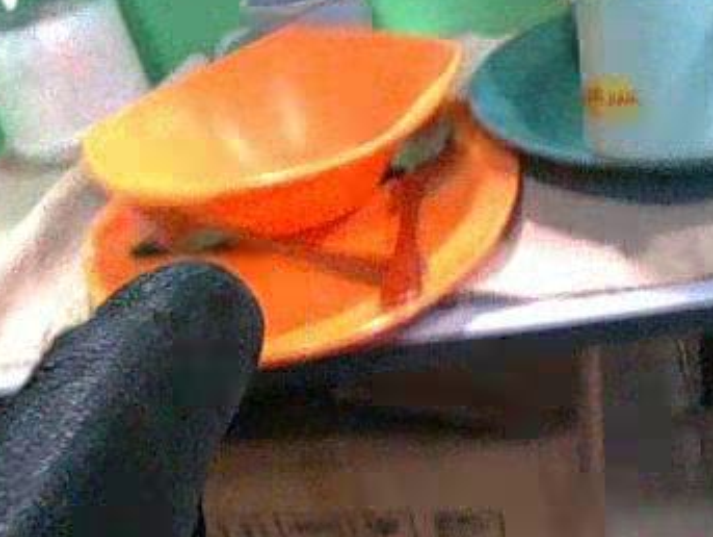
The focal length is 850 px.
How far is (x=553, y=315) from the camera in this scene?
319 millimetres

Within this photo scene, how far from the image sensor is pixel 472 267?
1.114 feet

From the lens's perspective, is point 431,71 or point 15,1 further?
point 15,1

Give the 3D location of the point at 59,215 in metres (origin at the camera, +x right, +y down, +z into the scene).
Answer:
(-0.161, -0.029, 0.478)

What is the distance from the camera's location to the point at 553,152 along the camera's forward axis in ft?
1.163

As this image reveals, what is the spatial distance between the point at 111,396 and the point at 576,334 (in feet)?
0.865

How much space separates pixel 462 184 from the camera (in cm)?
39.7

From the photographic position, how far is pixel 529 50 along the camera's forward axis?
0.470 meters

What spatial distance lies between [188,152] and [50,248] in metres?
0.090

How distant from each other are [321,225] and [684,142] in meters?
0.164

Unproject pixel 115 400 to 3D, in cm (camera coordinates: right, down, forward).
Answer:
(-2.0, 1.1, 7.2)

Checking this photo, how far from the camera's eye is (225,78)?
47.3 cm

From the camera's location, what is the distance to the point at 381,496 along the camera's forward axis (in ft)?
1.872

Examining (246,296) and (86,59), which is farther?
(86,59)

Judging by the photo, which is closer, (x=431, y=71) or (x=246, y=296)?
(x=246, y=296)

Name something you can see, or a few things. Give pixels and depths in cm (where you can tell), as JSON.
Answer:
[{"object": "orange plate", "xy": [439, 229], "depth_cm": 37.2}, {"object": "black-lidded glass jar", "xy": [34, 32]}, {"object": "pale blue mug", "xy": [672, 57], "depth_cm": 30.8}, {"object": "orange plastic bowl", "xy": [275, 128], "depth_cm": 46.5}]

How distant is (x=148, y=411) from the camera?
76mm

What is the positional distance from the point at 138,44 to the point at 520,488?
404 mm
